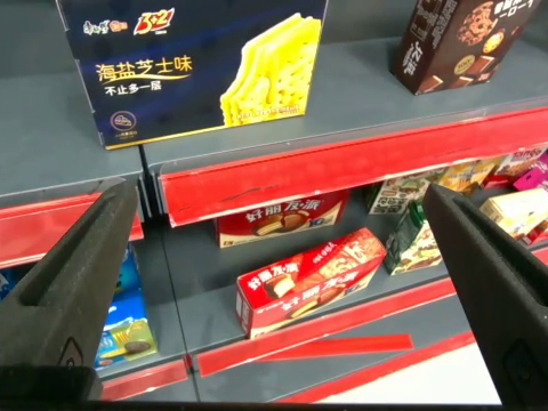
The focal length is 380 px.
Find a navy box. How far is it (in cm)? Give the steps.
Location: (195, 69)
Edges: (79, 74), (312, 74)
Size in pixels = 312 - 79 = 233 px
Actual size ~ 16.5 cm
Distance from the camera = focal length * actual size / size in pixels = 380 * 16.5 / 233 = 26.9 cm
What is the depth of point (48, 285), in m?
0.08
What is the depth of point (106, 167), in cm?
27.8
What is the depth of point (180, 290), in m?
0.66
